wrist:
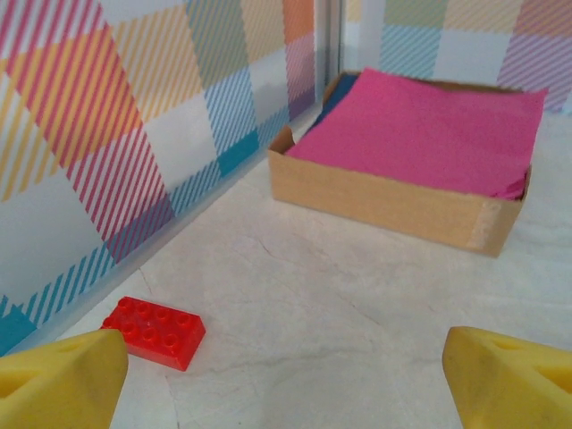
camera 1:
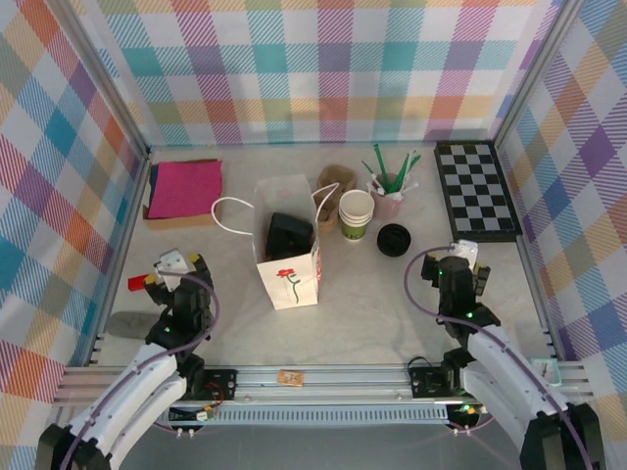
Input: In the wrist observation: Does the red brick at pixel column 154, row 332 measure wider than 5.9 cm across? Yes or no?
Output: no
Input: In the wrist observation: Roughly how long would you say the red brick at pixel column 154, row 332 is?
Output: 6.4 cm
